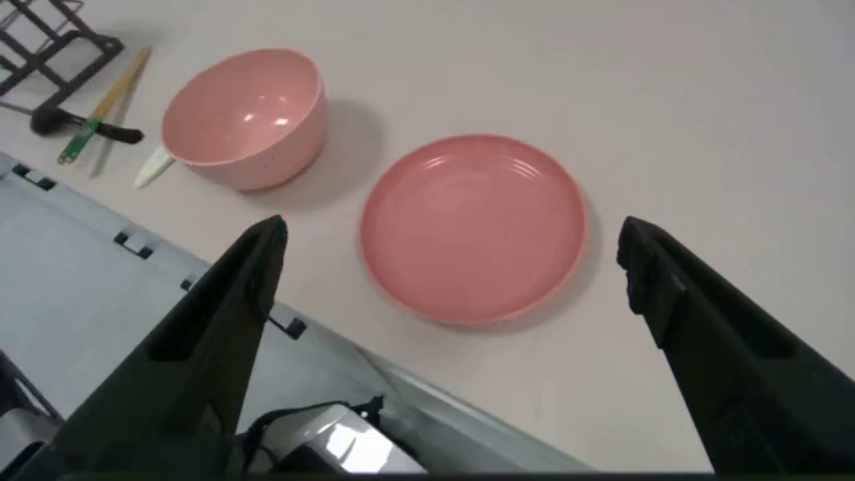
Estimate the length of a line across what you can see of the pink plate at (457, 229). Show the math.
True span ≈ 16.6 cm
Edges: (360, 229), (585, 229)
Span in pixels = 585 - 360 = 225 px
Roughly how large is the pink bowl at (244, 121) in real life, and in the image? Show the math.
True span ≈ 14.6 cm
Edges: (160, 132), (326, 111)
Span in pixels = √((326 - 160)² + (132 - 111)²) = 167 px
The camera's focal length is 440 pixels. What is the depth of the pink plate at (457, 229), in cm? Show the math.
Depth = focal length × true span / span in pixels = 440 × 16.6 / 225 = 32.5 cm
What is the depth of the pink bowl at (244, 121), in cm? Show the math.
Depth = focal length × true span / span in pixels = 440 × 14.6 / 167 = 38.5 cm
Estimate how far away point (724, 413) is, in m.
0.084
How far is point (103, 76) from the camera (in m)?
0.570
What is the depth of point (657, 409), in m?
0.252
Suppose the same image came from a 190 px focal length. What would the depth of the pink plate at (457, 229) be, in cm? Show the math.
Depth = focal length × true span / span in pixels = 190 × 16.6 / 225 = 14.0 cm
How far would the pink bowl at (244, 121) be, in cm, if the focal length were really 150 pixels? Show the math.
Depth = focal length × true span / span in pixels = 150 × 14.6 / 167 = 13.1 cm
